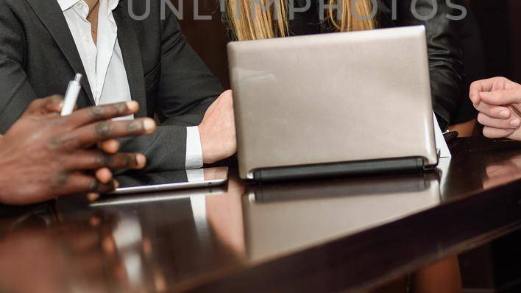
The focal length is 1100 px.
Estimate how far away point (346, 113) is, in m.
1.636
